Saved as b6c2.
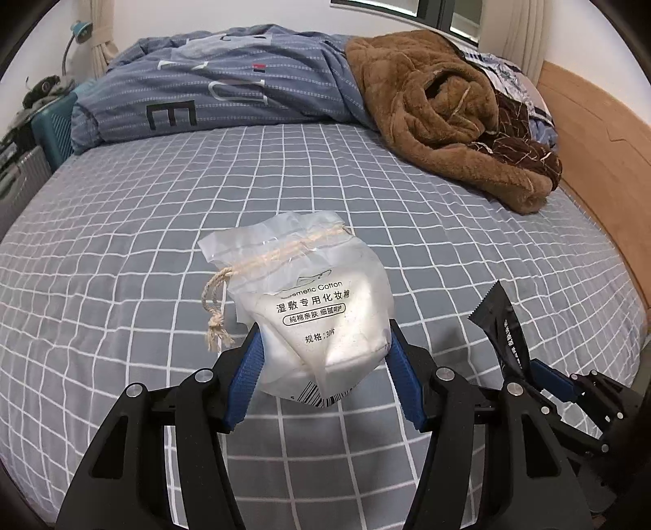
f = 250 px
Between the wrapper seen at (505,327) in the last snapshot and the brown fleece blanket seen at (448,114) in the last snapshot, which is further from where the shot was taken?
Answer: brown fleece blanket
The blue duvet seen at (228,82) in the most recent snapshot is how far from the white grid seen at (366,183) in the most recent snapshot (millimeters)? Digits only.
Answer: 454
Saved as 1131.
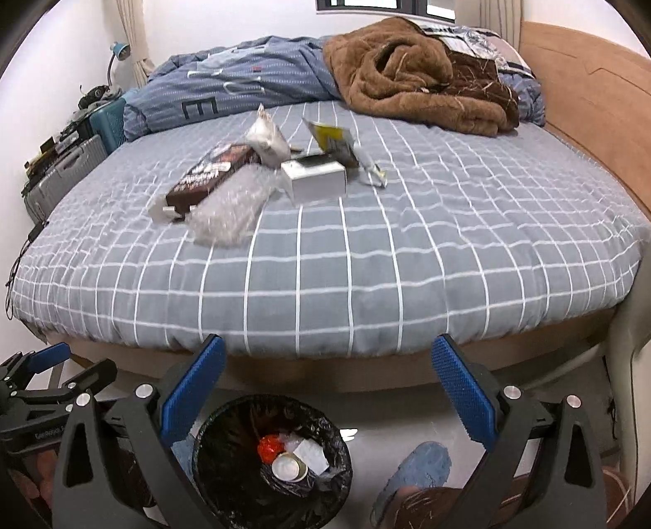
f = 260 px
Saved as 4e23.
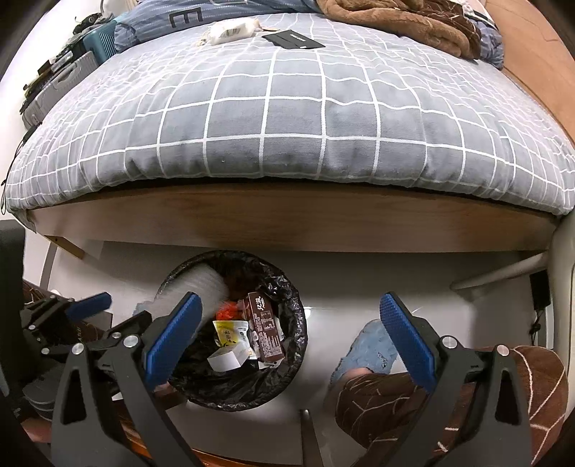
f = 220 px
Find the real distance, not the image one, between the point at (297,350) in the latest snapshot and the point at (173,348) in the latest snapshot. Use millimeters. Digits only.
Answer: 268
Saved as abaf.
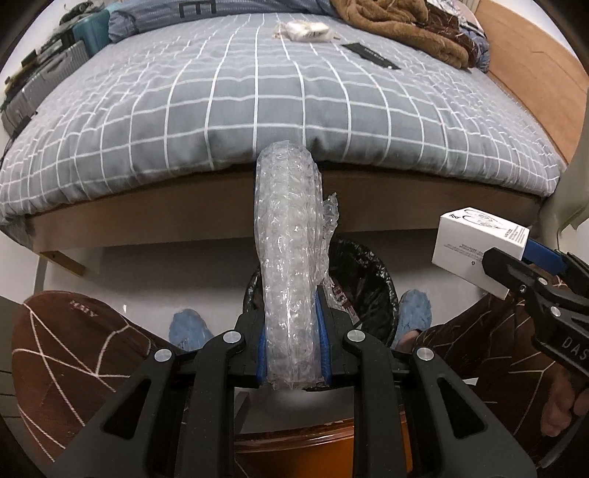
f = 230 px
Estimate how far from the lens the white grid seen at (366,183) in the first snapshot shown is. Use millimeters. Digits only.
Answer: 420
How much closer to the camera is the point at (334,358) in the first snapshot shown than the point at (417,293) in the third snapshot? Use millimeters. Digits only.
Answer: 474
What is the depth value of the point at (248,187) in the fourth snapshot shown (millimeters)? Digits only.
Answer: 285
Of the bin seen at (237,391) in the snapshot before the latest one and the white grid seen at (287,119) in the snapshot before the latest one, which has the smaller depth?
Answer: white grid
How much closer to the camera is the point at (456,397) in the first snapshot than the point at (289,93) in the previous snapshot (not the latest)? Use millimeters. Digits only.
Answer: 100
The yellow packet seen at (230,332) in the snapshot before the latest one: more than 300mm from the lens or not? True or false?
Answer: true
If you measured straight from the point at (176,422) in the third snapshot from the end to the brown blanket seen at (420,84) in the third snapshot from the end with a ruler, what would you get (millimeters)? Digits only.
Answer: 884
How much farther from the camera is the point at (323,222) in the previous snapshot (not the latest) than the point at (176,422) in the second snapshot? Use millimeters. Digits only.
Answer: 228
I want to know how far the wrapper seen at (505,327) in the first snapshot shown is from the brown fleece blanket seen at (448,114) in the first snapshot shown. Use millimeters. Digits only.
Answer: 551
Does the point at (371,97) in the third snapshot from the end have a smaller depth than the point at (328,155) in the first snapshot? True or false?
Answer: false
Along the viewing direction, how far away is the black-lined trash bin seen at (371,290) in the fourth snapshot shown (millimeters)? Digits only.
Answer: 433
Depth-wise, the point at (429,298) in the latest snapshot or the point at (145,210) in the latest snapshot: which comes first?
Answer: point at (145,210) in the latest snapshot
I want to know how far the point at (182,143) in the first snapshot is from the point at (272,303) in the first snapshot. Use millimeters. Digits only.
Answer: 598
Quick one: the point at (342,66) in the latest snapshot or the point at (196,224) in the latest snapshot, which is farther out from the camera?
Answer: point at (196,224) in the latest snapshot
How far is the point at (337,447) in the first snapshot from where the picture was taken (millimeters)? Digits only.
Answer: 159
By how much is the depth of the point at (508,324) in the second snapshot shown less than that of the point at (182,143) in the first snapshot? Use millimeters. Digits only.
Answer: 277
